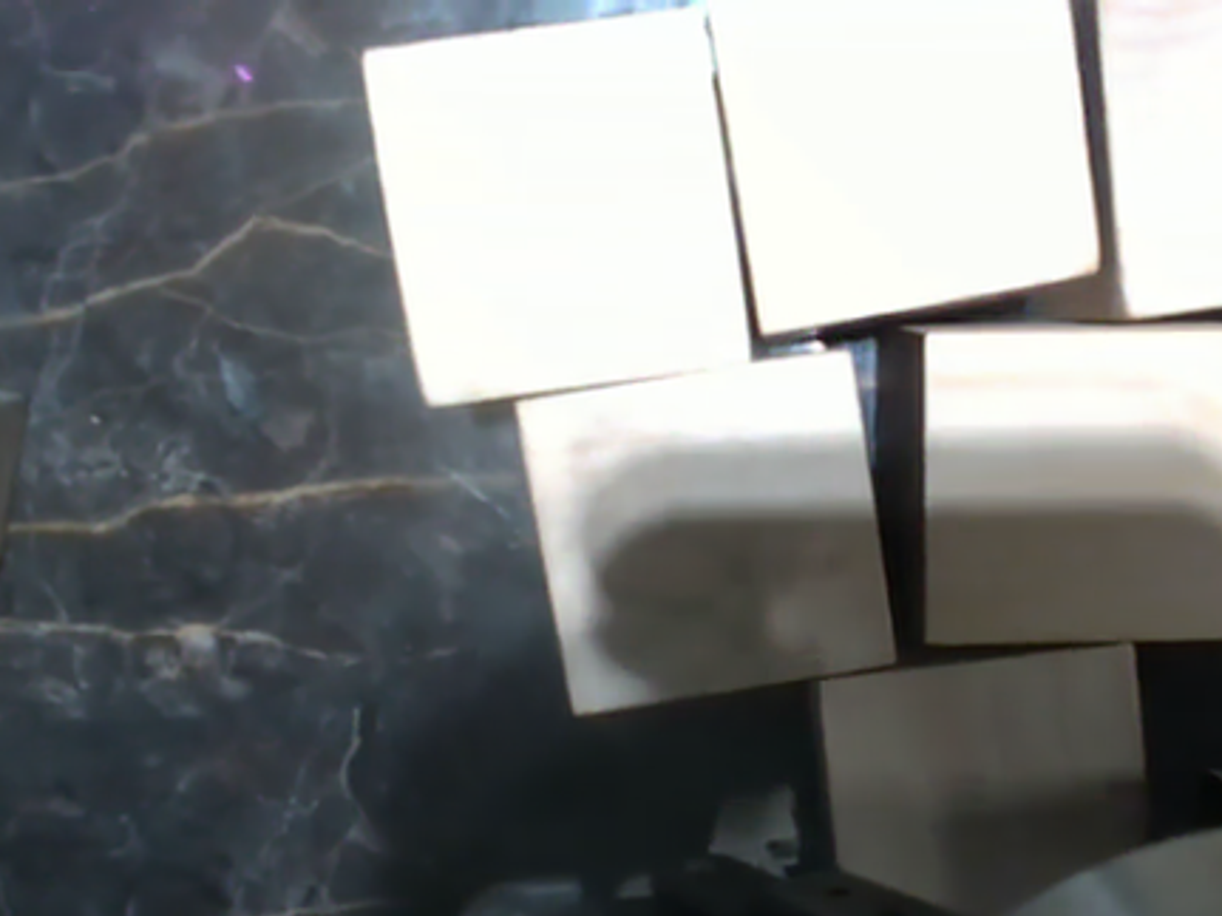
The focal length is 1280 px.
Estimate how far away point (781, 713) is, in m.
0.244
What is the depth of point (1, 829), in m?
0.240
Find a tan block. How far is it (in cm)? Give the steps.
Position in the image: (903, 100)
Opposite edges: (735, 170), (1080, 118)
Apparent span = sqrt((1080 - 735)^2 + (170 - 118)^2) = 349 px
Physical span ≈ 4.9 cm
Distance from the camera = focal length * physical span / apparent span = 1280 * 4.9 / 349 = 18.0 cm
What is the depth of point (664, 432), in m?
0.187
